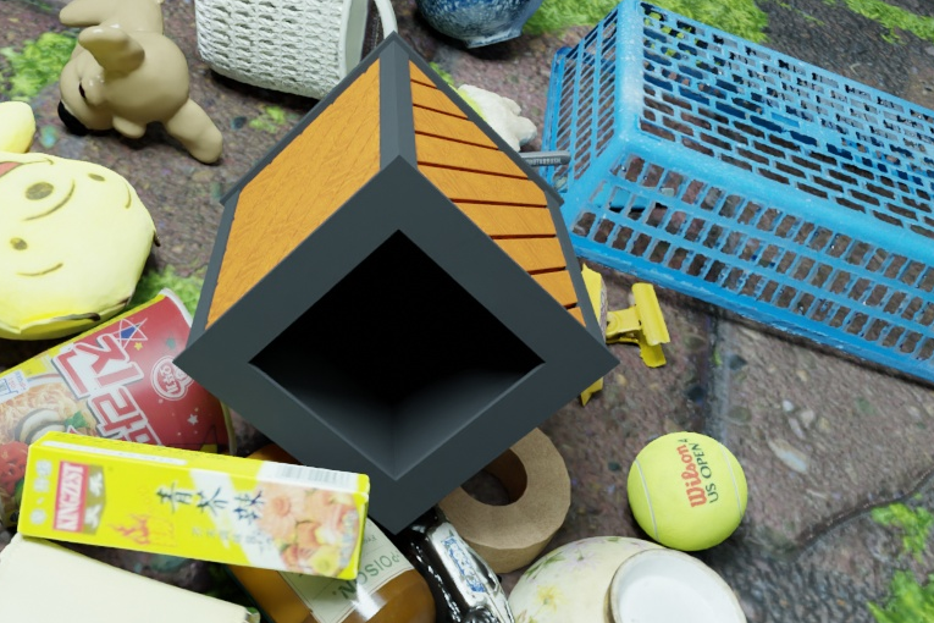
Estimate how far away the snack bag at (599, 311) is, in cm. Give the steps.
Edges: (588, 266), (586, 404)
True span ≈ 8.9 cm
Apparent span = √((588 − 586)² + (404 − 266)²) = 138 px
Focal length ≈ 1120 px
Depth = focal length × true span ÷ apparent span = 1120 × 8.9 ÷ 138 = 72.2 cm
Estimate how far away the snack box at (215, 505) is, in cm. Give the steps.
Edges: (23, 481), (363, 529)
True span ≈ 15.0 cm
Apparent span = √((363 − 23)² + (529 − 481)²) = 343 px
Depth = focal length × true span ÷ apparent span = 1120 × 15.0 ÷ 343 = 49.0 cm
